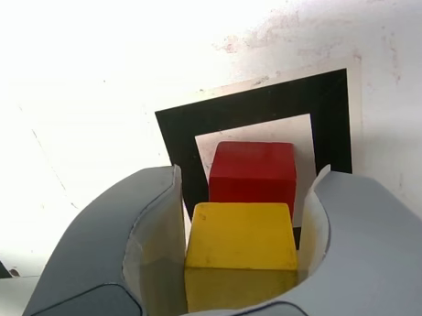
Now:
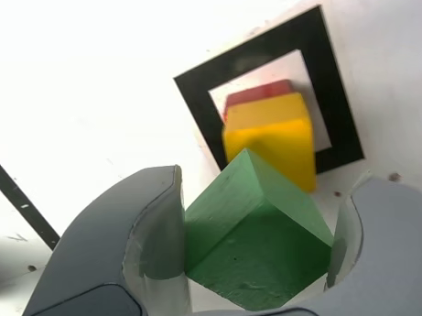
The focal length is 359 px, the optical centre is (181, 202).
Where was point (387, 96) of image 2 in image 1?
[396, 186]
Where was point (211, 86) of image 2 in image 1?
[198, 132]
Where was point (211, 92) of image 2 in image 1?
[197, 137]
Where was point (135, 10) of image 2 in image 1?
[121, 22]
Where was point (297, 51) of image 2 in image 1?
[307, 115]
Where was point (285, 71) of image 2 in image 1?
[287, 134]
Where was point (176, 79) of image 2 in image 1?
[158, 113]
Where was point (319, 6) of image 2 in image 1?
[343, 70]
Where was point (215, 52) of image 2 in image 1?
[210, 94]
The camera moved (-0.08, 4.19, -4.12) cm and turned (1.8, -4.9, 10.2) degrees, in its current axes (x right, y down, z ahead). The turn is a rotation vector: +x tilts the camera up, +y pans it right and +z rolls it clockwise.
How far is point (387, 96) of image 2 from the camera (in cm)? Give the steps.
Match in image 1: (396, 186)
Lens distortion: small
Corrected for the turn = (396, 186) rotated by (-1.8, 4.9, -10.2) degrees = (434, 154)
Parallax in y = 154 - 96 = 58 px
Pixels from centre = 154 - 202 = -48 px
Depth = (focal length * move down - pixels from centre * move ahead) / parallax = (359 * 4.19 - (-48) * (-4.12)) / 58 = (1504.21 - 197.76) / 58 = 1306.45 / 58 = 22.5 cm
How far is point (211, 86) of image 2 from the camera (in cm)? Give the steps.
Match in image 1: (198, 132)
Lens distortion: small
Corrected for the turn = (198, 132) rotated by (-1.8, 4.9, -10.2) degrees = (217, 139)
Parallax in y = 139 - 86 = 53 px
Pixels from centre = 139 - 202 = -63 px
Depth = (focal length * move down - pixels from centre * move ahead) / parallax = (359 * 4.19 - (-63) * (-4.12)) / 53 = (1504.21 - 259.56) / 53 = 1244.65 / 53 = 23.5 cm
